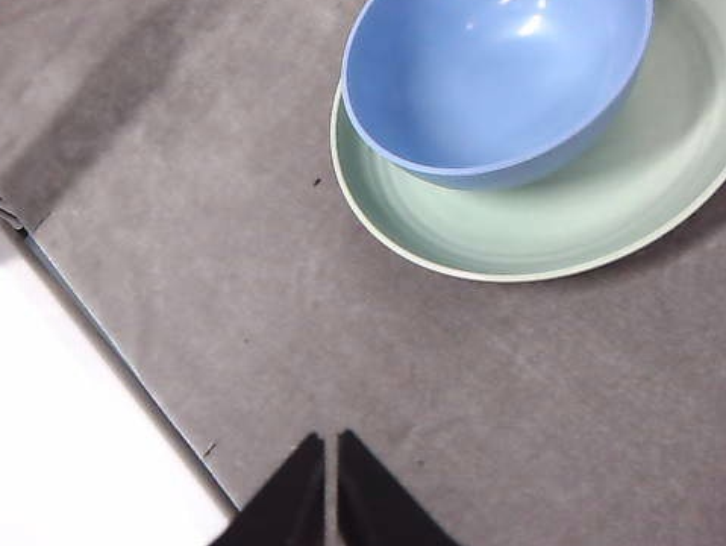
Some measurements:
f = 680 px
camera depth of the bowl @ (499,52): 35.2 centimeters.
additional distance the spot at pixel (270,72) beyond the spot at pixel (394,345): 9.6 centimeters.
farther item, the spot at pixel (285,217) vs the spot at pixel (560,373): The spot at pixel (285,217).
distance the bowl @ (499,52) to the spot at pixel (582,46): 4.0 centimeters.
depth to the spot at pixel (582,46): 33.2 centimeters.
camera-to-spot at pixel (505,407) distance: 30.2 centimeters.
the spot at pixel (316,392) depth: 33.7 centimeters.
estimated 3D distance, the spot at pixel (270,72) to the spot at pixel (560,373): 25.6 centimeters.
